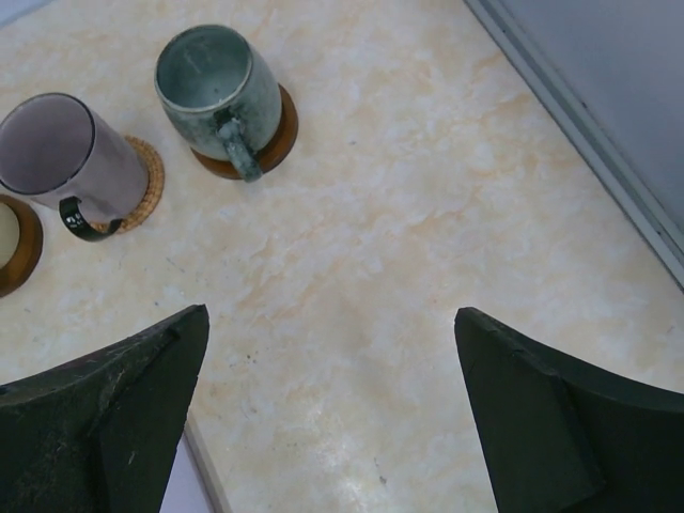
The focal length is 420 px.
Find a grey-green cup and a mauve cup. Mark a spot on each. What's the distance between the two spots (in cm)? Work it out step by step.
Grey-green cup: at (215, 84), depth ≈ 32.3 cm
Mauve cup: at (65, 160), depth ≈ 34.5 cm
Difference across the image ≈ 14.2 cm
Depth difference = 34.5 − 32.3 = 2.2 cm
Total distance = √(difference across the image² + depth difference²) = √(14.2² + 2.2²) = 14.4 cm
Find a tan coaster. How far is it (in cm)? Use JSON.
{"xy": [143, 149], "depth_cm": 41.7}
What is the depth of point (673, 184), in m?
0.343
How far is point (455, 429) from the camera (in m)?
0.327
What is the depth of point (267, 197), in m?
0.393
